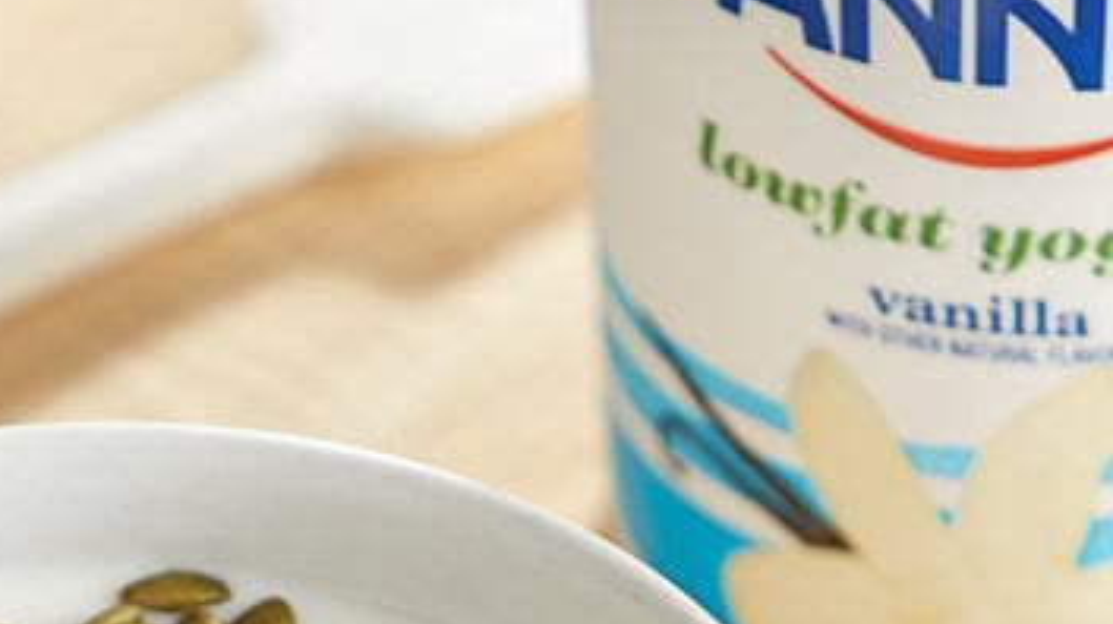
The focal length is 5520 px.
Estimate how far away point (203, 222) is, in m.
0.738
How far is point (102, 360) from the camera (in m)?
0.711
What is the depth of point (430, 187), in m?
0.745
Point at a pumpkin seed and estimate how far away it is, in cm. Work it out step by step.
Position in the image: (174, 590)
Endpoints: (121, 594), (231, 590)
Apparent size = √((231 - 121)² + (594 - 590)²) = 110 px
Physical size ≈ 1.2 cm
Depth = focal length · physical size / apparent size = 5520 · 1.2 / 110 = 60.2 cm
